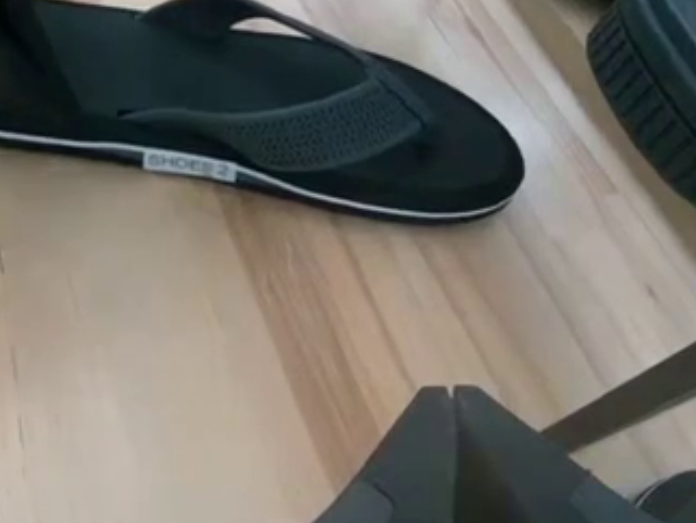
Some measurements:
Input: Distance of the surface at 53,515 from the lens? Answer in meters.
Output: Roughly 0.232 meters.
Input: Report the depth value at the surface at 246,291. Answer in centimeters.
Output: Roughly 30.1 centimeters.
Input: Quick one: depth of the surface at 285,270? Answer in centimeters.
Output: Roughly 31.3 centimeters.
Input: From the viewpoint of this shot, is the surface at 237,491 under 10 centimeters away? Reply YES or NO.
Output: NO.
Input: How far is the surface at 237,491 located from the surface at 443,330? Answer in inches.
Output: Roughly 4.6 inches.
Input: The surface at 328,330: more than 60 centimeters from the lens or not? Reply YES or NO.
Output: NO.
